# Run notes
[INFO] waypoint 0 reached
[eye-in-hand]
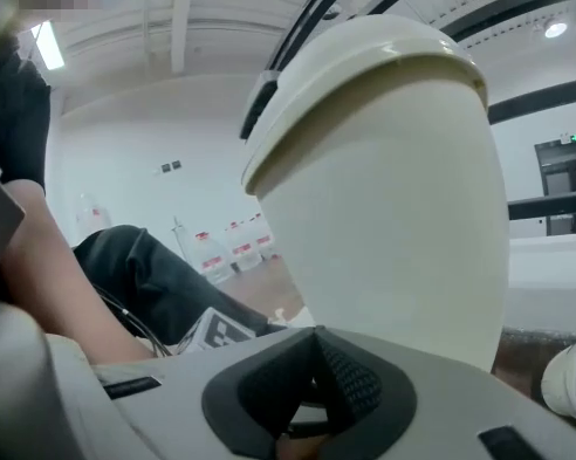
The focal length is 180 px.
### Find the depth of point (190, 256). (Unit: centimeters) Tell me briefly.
Depth: 198 centimeters.

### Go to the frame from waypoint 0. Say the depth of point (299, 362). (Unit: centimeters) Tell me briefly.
Looks like 9 centimeters.

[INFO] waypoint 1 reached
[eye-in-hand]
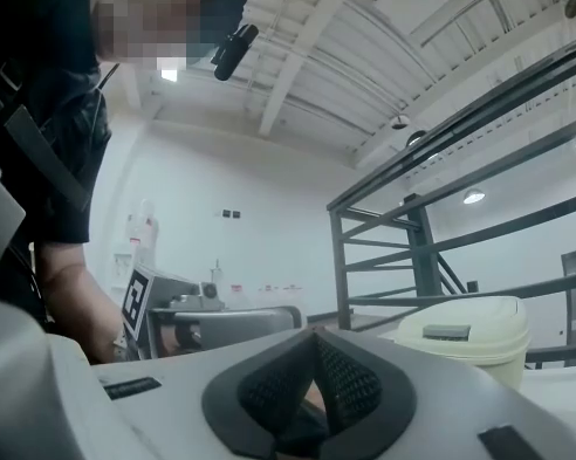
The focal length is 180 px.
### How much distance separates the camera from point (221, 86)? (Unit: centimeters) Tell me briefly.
Approximately 225 centimeters.

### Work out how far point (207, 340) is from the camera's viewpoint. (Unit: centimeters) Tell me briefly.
About 13 centimeters from the camera.

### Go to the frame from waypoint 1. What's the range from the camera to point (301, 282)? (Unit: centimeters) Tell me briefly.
237 centimeters.

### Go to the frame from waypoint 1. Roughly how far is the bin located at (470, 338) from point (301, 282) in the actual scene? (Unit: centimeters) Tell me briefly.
About 232 centimeters, straight-line.

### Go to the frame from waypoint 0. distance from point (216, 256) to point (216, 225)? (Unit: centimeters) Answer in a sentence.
It's about 38 centimeters.

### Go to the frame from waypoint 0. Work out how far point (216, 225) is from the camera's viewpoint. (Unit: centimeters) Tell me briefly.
Around 212 centimeters.

